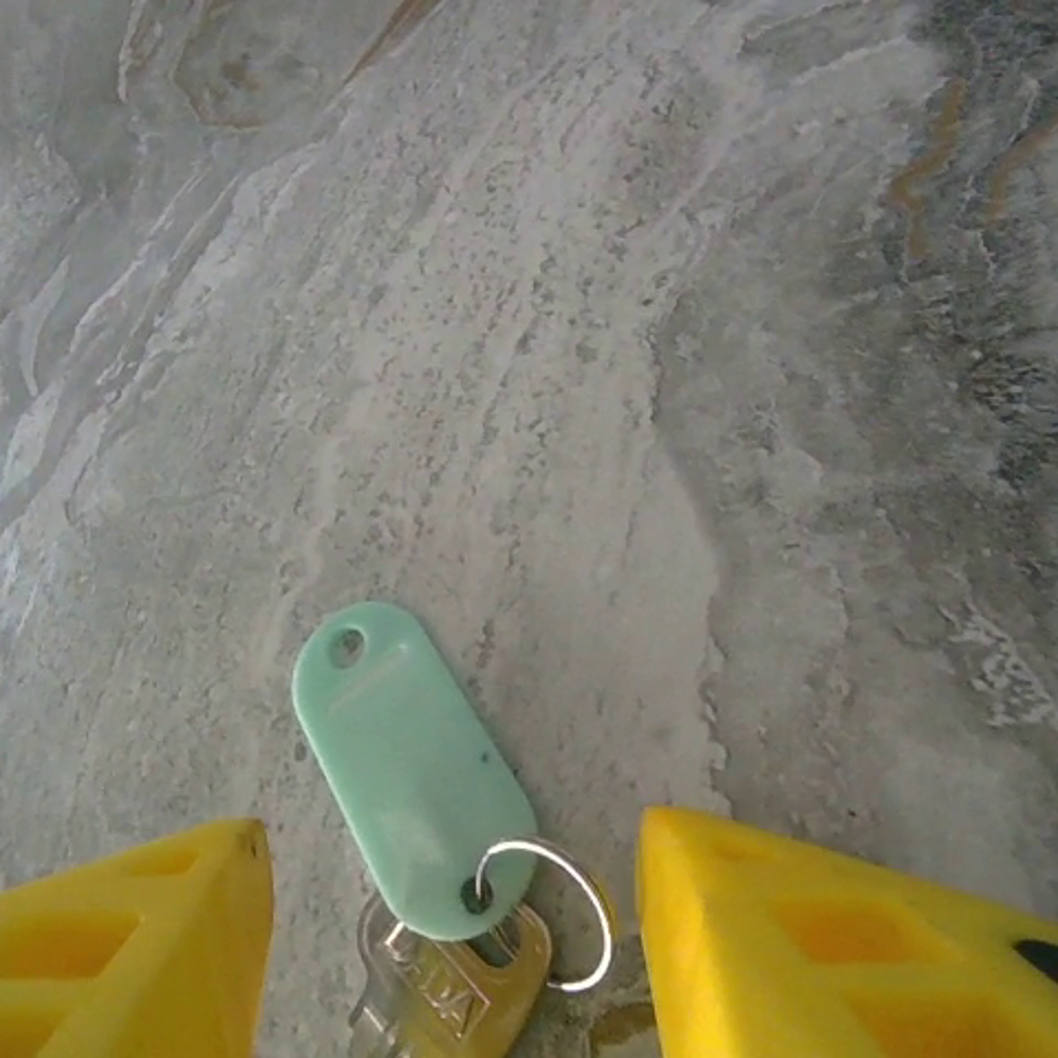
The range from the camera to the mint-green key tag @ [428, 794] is 11.0 cm.
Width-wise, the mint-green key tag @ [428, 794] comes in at 2.2 cm.
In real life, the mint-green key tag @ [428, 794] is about 4.8 cm long.
